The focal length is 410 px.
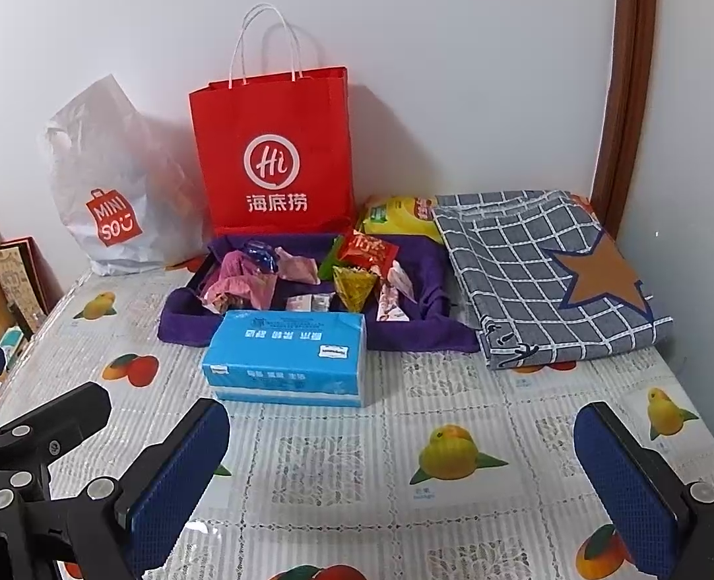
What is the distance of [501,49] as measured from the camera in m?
0.54

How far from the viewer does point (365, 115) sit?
0.62m

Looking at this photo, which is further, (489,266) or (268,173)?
(268,173)

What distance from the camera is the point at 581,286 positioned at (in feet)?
1.60

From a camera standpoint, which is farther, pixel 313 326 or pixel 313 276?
pixel 313 276

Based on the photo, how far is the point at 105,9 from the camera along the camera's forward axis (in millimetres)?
481

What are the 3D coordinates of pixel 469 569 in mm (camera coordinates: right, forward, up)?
(79, 246, -213)

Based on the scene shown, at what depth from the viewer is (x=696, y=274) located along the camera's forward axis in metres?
0.44

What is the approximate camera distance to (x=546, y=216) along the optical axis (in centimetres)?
58.1

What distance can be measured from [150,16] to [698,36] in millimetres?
851

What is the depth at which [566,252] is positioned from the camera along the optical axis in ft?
1.79

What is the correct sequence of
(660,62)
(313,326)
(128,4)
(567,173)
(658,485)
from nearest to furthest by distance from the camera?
1. (658,485)
2. (313,326)
3. (660,62)
4. (128,4)
5. (567,173)

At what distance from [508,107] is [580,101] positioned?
0.14 m

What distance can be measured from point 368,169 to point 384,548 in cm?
57.4

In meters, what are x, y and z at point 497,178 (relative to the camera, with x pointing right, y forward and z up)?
(0.248, 0.675, 0.200)

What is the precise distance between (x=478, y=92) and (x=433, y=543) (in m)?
0.62

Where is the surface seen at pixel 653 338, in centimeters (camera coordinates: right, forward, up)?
(36.6, 40.6, -6.3)

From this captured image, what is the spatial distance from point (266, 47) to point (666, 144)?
656mm

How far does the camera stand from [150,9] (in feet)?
1.62

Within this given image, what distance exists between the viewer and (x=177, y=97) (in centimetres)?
59.4

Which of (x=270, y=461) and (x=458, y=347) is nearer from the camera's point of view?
(x=270, y=461)

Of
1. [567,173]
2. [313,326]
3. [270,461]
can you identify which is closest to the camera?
[270,461]

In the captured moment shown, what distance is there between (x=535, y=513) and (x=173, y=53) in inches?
30.86
